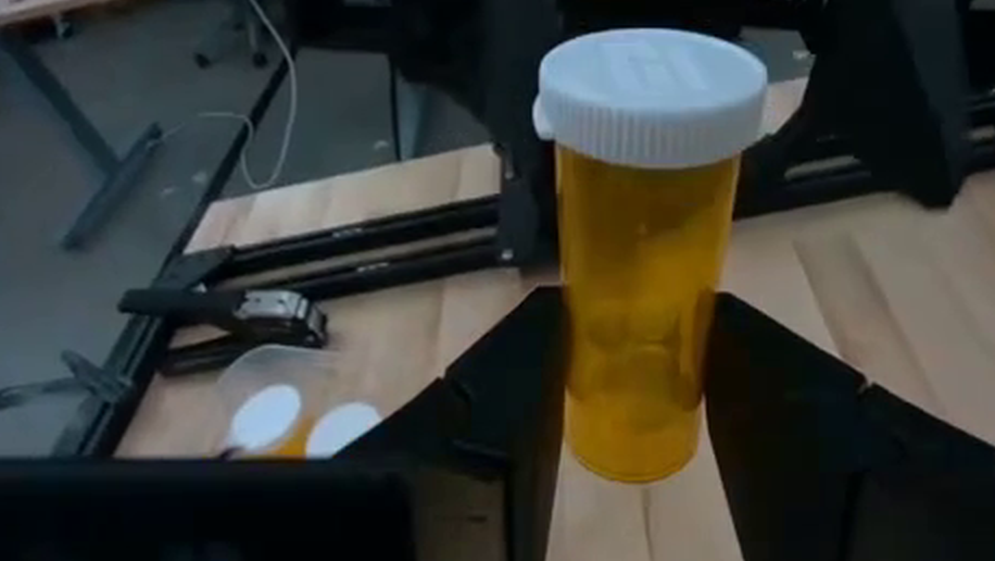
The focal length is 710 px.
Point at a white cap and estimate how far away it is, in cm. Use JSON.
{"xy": [650, 92], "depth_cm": 7.6}
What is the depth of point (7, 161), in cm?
306.4
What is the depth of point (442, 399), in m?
0.070
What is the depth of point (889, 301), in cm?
47.8
